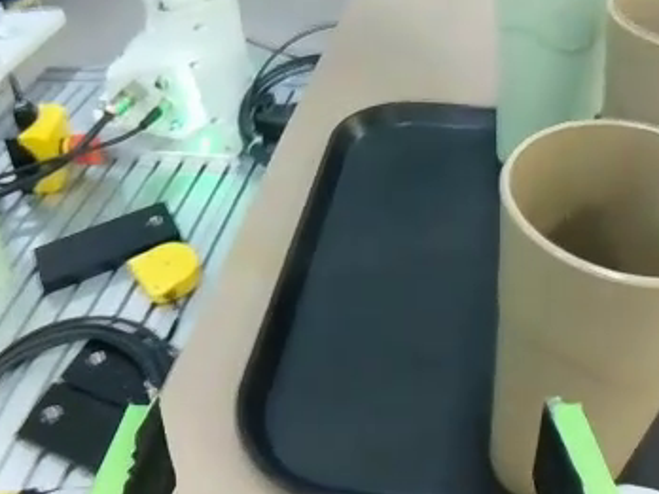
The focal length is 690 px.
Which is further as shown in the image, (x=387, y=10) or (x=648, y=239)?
(x=387, y=10)

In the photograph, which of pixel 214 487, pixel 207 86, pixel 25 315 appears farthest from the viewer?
pixel 207 86

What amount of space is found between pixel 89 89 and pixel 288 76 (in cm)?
31.4

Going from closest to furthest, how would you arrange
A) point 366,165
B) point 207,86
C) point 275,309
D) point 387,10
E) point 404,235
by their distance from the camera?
point 275,309, point 404,235, point 366,165, point 387,10, point 207,86

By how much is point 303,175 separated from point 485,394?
224mm

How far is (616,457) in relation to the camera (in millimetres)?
255

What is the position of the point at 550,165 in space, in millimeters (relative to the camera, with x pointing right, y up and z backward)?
(81, 30, -242)

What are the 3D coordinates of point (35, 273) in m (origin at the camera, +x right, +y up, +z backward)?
(-0.300, -0.028, -0.657)

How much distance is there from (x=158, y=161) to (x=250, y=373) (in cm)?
48.6

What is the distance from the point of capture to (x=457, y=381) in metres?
0.351

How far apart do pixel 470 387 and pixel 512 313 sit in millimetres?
129

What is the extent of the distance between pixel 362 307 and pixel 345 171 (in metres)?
0.134

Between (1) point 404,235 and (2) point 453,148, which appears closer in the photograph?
(1) point 404,235

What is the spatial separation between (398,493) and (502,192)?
6.33 inches

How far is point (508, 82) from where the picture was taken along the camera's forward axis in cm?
43.1

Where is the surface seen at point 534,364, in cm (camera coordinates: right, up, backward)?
(7.1, -4.1, -22.8)

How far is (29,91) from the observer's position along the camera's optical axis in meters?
0.959

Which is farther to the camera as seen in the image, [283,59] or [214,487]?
[283,59]

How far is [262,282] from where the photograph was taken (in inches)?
16.45

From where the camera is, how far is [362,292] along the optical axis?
406 millimetres

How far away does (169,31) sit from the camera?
0.733 meters

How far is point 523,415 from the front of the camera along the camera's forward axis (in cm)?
25.3

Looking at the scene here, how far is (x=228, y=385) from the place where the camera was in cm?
36.2
